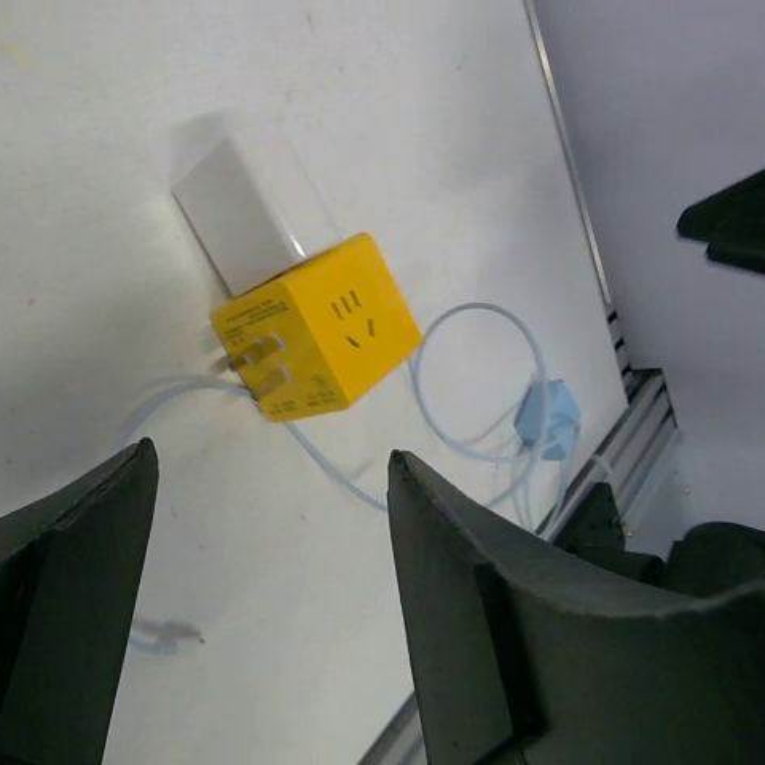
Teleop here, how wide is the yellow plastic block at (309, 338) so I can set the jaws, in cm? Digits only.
8.0

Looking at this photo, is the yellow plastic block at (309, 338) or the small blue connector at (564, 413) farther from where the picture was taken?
small blue connector

